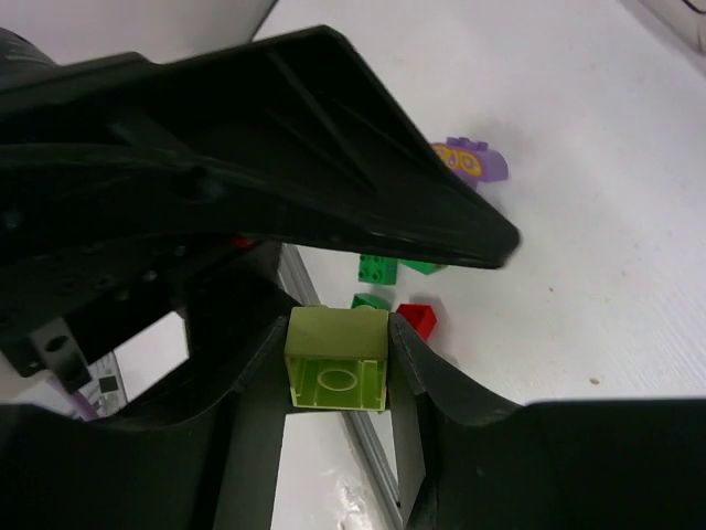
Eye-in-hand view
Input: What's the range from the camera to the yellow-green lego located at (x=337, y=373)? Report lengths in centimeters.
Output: 14.1 cm.
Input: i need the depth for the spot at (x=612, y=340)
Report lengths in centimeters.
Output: 29.8 cm.
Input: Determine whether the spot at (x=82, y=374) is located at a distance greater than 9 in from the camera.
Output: No.
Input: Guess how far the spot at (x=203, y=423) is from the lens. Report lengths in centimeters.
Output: 6.4 cm.
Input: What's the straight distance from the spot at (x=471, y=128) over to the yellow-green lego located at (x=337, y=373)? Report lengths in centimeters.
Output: 29.0 cm.
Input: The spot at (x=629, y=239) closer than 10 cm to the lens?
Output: No.
